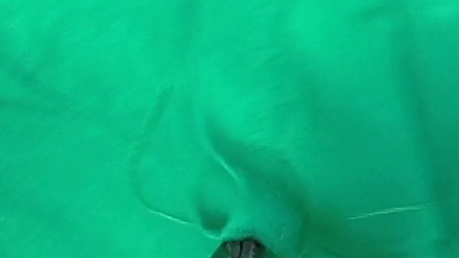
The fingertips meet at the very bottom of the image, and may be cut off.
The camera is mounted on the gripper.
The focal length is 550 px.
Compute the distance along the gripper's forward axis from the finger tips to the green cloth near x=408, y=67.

The forward offset of the green cloth from the gripper's fingertips along the tool axis is 1.1 inches.

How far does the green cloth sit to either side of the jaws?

The TCP must translate sideways to align with the green cloth, by 1.6 inches right.

